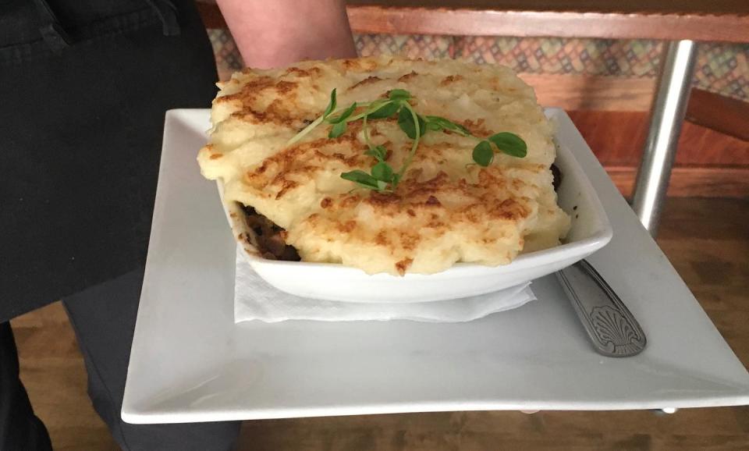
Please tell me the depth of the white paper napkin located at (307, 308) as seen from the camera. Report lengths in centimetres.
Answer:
40.6 centimetres
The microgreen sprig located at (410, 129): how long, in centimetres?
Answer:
9.7 centimetres
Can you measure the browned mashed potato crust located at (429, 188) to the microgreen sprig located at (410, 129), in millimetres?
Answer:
36 millimetres
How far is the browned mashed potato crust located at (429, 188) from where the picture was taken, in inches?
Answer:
15.0 inches
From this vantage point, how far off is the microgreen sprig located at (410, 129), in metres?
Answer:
0.406 metres
